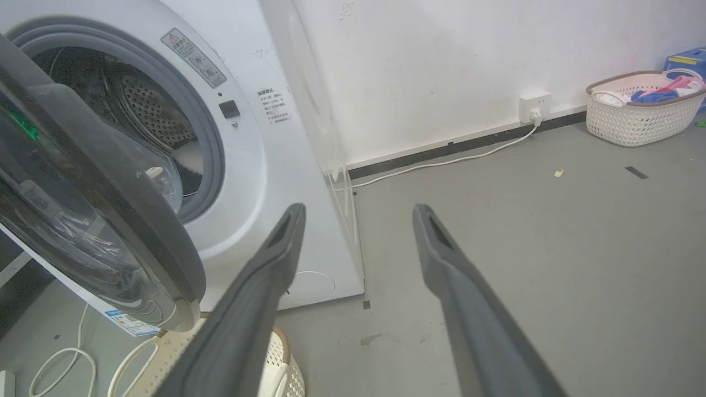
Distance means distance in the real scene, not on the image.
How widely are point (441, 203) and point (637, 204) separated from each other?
19.06 inches

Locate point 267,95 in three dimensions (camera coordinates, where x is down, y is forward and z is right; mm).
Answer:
(-133, 354, -111)

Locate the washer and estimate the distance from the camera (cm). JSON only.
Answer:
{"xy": [260, 166], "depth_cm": 43.1}

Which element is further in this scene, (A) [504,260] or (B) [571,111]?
(B) [571,111]

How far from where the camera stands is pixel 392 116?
3.085 ft

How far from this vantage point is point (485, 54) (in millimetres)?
845

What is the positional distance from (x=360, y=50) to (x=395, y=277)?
67.1 centimetres

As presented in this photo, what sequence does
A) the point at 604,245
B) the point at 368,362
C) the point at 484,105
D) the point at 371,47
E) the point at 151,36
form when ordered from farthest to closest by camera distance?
1. the point at 484,105
2. the point at 371,47
3. the point at 604,245
4. the point at 368,362
5. the point at 151,36

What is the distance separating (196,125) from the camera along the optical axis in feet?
1.273

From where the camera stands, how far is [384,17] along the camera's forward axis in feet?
2.544

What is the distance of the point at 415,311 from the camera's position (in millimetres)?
586

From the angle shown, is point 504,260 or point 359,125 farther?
point 359,125

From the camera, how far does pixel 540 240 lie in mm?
640

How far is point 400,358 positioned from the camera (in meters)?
0.519

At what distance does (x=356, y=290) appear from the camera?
1.992 feet

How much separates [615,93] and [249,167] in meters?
1.161

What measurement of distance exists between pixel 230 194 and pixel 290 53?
24.9 cm

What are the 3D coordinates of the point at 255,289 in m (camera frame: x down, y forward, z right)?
(0.024, 0.070, -0.025)
